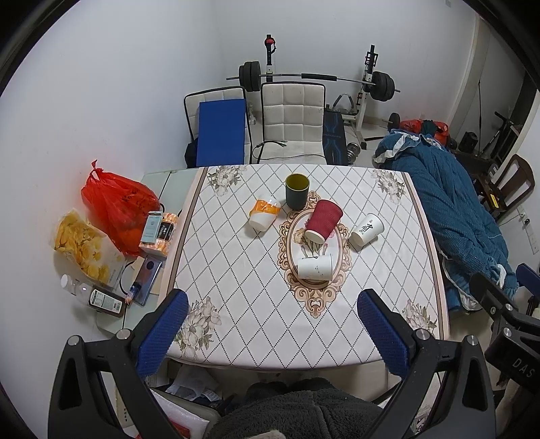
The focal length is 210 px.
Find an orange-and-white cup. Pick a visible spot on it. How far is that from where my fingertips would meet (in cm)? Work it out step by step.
Where the fingertips would meet: at (270, 283), depth ≈ 13.1 cm
Orange-and-white cup: at (265, 211), depth ≈ 58.4 cm
Forward = object depth - fingertip depth = 58.4 - 13.1 = 45.3 cm
Right of the fingertips ≈ -1.5 cm
Down from the fingertips ≈ -8.5 cm
Distance = sqrt(forward^2 + right^2 + down^2) = sqrt(45.3^2 + (-1.5)^2 + (-8.5)^2) = 46.1 cm
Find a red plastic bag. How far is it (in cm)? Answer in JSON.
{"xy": [120, 203], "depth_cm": 52.2}
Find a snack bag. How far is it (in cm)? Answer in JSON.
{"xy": [98, 261], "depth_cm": 45.9}
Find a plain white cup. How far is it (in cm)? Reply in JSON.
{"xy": [366, 230], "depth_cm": 54.3}
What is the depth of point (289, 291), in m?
0.527
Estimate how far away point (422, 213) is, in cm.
63.1
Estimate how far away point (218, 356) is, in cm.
44.0
